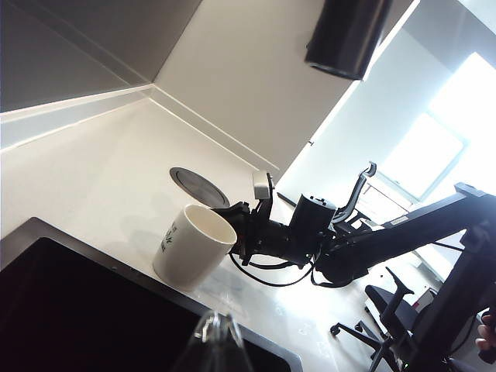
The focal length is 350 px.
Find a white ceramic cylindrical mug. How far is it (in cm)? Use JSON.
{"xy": [198, 239], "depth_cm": 44.8}
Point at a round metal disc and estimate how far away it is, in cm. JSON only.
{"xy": [191, 182], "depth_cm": 85.0}
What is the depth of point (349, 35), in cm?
12.6
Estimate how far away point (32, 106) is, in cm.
55.9
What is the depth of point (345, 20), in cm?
12.5
